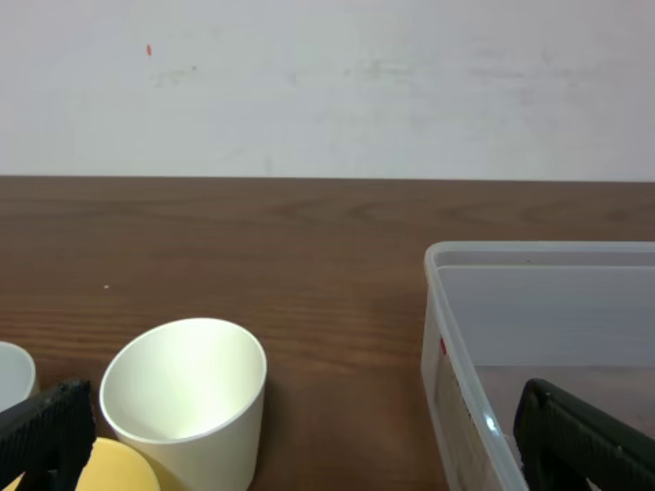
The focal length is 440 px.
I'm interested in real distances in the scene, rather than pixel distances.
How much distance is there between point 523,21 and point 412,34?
123 mm

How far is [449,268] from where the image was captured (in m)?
0.281

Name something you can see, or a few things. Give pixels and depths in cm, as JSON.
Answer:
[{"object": "cream cup", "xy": [188, 397], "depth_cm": 24.7}]

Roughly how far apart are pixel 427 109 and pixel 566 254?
0.325 m

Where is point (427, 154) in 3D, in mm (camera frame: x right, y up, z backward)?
(130, 119, -590)

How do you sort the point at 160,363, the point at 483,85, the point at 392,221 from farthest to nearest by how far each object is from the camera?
the point at 483,85 → the point at 392,221 → the point at 160,363

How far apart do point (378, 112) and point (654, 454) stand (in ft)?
1.743

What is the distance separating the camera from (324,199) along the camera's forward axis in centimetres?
55.3

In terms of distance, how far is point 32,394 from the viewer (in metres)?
0.198

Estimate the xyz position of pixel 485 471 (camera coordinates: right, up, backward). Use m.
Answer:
(0.060, -0.087, -0.173)

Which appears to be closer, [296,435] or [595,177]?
[296,435]

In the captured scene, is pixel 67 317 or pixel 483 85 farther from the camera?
pixel 483 85

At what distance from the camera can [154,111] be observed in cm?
55.3

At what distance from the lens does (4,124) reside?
0.559 m

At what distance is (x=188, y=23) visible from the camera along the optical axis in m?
0.501

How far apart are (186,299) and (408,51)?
37.8 centimetres

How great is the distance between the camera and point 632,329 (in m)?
0.316

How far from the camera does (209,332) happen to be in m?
0.234
